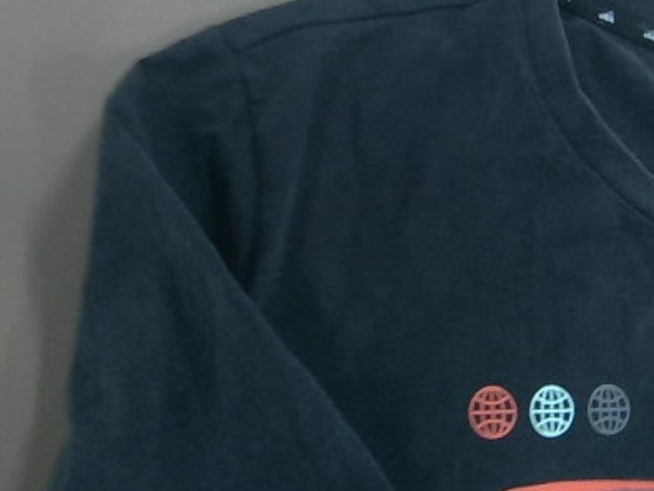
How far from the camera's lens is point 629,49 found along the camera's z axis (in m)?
0.314

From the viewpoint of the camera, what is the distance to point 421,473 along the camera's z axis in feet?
0.879

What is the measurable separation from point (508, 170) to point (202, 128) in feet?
0.376

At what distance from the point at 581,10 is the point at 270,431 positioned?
0.210 metres

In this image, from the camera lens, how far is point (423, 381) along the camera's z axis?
272 mm

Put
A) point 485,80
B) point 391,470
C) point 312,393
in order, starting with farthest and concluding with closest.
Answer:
point 485,80 > point 391,470 > point 312,393

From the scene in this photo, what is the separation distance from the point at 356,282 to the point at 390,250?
17 millimetres

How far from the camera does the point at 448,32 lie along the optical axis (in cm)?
29.2

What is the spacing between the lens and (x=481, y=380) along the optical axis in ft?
0.908

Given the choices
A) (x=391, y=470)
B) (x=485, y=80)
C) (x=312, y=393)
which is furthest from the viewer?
(x=485, y=80)

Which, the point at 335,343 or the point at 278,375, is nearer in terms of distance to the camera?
the point at 278,375

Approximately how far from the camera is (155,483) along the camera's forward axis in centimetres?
23.3

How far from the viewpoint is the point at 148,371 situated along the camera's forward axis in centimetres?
23.8

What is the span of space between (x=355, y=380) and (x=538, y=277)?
0.259 ft

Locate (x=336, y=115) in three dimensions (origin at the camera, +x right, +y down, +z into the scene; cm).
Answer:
(0.4, -4.7, 27.9)

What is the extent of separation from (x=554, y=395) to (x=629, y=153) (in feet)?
0.319

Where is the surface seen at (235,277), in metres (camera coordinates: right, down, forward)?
(-0.030, 0.010, 0.261)

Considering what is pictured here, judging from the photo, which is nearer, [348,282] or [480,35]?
[348,282]

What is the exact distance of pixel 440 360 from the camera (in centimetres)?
27.4

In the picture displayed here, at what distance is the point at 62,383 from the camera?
0.248m

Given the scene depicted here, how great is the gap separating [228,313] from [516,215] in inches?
4.58

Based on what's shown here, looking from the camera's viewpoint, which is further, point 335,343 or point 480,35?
point 480,35

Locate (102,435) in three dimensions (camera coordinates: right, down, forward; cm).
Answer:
(-6.6, 5.6, 23.5)
